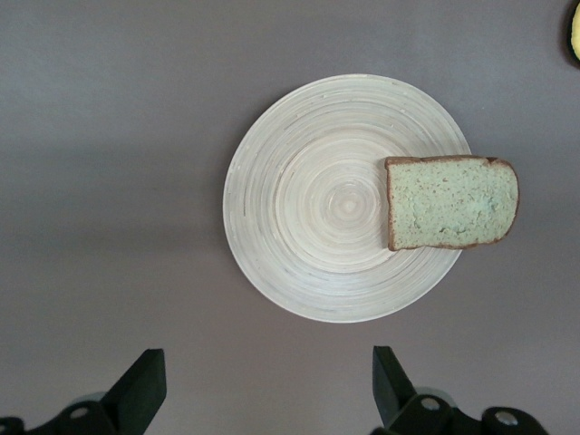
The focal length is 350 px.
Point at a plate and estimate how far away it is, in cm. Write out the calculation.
Location: (308, 208)
Endpoints: (332, 323), (355, 74)
Size in pixels = sqrt((355 - 332)**2 + (323 - 74)**2) = 250 px
Physical size ~ 30.1 cm
Depth = focal length * physical size / size in pixels = 350 * 30.1 / 250 = 42.1 cm
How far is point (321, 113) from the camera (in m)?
0.387
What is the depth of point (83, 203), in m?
0.419
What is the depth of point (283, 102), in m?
0.365
